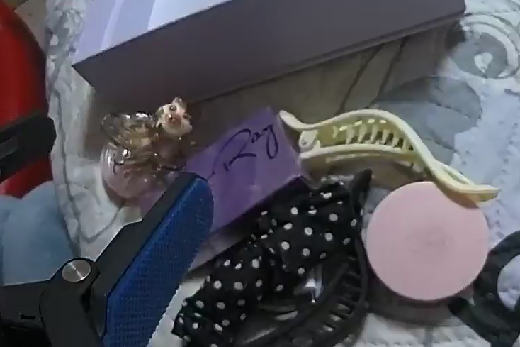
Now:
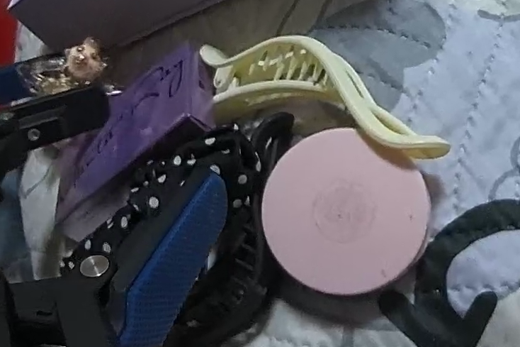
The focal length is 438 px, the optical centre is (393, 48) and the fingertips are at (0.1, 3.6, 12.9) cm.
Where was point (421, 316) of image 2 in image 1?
[480, 313]
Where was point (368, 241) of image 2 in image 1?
[450, 260]
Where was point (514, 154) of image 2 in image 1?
out of view
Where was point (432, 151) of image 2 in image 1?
[486, 195]
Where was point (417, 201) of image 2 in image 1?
[481, 231]
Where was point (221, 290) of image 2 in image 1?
[332, 309]
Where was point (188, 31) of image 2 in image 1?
[260, 96]
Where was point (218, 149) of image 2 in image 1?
[333, 201]
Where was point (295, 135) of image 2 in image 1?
[373, 186]
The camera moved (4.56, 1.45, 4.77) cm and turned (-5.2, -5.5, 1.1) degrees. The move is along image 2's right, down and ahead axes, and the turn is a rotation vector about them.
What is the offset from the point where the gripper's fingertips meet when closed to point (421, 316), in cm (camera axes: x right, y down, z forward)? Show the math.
Match in image 1: (480, 313)
Lens distortion: too large to triangulate
Depth ≈ 11.3 cm
Right of the camera ≈ 0.8 cm
Down from the camera ≈ 8.0 cm
Offset = (right, down, depth) - fingertips = (0.8, 8.0, 11.3) - (0.1, 3.6, 12.9) = (0.7, 4.4, -1.6) cm
Between the fingers? no
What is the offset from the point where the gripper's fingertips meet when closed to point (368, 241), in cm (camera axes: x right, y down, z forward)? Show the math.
Match in image 1: (450, 260)
Lens distortion: too large to triangulate
Depth ≈ 11.3 cm
Right of the camera ≈ -0.7 cm
Down from the camera ≈ 5.3 cm
Offset = (right, down, depth) - fingertips = (-0.7, 5.3, 11.3) - (0.1, 3.6, 12.9) = (-0.8, 1.7, -1.6) cm
Between the fingers? maybe
